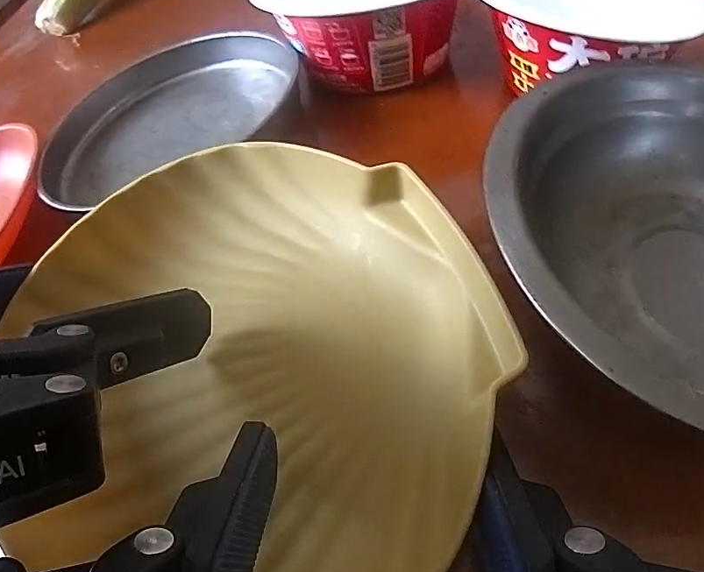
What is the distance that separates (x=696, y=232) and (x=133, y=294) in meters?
0.194

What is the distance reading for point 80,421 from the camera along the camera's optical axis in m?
0.077

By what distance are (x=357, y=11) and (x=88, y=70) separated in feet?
0.805

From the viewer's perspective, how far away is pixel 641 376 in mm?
97

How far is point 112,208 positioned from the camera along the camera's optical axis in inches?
6.55

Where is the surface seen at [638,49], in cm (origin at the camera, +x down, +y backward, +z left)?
(-8.8, -16.4, -10.4)

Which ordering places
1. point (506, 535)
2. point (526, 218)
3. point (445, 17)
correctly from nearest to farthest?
point (506, 535)
point (526, 218)
point (445, 17)

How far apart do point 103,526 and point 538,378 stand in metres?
0.126

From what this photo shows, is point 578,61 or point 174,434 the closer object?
point 174,434

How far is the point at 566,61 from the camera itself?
18.3cm

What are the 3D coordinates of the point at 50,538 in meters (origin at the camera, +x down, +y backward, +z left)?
(0.063, -0.111, 0.078)

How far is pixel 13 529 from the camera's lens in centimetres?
10.8

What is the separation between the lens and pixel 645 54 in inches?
6.61

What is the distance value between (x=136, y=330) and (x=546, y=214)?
11.7cm

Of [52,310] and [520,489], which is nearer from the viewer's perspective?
[520,489]

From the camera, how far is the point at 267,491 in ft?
0.352

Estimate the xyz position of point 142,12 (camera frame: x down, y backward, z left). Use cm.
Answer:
(-22.9, -38.9, 17.7)

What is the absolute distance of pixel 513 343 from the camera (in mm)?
114

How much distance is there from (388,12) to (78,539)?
0.210 meters

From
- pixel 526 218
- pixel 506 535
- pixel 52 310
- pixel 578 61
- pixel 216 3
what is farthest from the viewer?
pixel 216 3

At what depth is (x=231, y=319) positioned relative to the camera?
16.1cm

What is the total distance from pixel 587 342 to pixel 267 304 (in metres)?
0.094

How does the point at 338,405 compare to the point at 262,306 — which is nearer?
the point at 338,405
